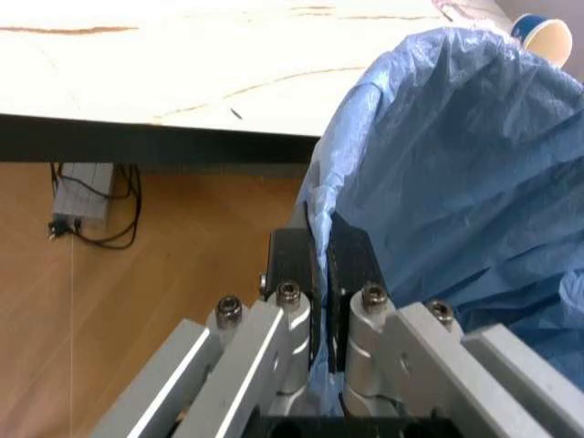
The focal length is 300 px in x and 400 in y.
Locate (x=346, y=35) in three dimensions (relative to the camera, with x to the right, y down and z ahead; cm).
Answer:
(7.1, -17.5, 36.8)

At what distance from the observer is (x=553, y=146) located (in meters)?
0.171

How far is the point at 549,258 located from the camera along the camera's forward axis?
186 mm

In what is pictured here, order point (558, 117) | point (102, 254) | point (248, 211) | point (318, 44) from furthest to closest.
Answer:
point (248, 211) → point (102, 254) → point (318, 44) → point (558, 117)

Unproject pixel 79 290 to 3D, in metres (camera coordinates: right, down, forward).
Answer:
(-0.581, 0.145, 0.807)

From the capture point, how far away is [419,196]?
198 millimetres

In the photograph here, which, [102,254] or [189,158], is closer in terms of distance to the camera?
[189,158]

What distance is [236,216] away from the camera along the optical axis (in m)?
1.119

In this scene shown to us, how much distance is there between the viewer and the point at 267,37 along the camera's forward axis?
0.965ft

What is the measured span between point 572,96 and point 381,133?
10.6 cm

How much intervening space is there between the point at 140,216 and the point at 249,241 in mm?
374

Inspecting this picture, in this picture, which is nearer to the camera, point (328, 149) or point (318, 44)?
point (328, 149)

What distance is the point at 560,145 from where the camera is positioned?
0.555ft

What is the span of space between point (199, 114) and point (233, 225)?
894mm

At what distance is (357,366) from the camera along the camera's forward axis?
0.310ft

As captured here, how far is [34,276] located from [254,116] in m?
0.867

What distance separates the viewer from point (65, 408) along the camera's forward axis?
0.691m

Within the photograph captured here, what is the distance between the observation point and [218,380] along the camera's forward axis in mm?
65

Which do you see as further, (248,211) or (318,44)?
(248,211)

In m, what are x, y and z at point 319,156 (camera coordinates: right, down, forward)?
(0.013, -0.021, 0.130)

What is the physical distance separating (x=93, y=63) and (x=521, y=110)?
267 mm

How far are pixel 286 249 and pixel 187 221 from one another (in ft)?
3.244

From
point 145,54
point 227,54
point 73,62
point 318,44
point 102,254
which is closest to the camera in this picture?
point 73,62
